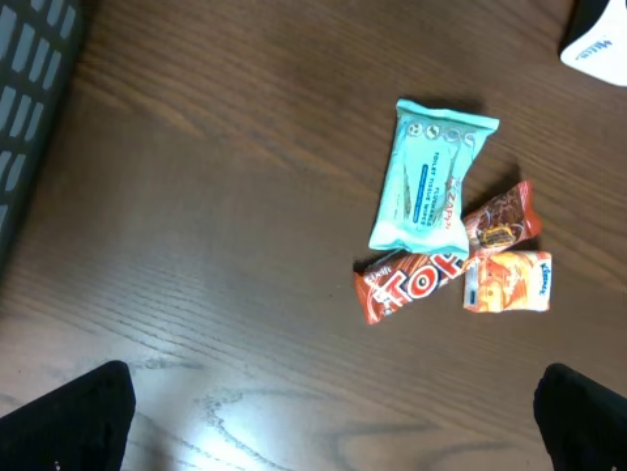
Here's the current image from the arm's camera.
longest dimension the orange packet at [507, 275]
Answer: 7.4 cm.
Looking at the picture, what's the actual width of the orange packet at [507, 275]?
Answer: 5.1 cm.
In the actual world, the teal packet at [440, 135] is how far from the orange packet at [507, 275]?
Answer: 13.6 cm.
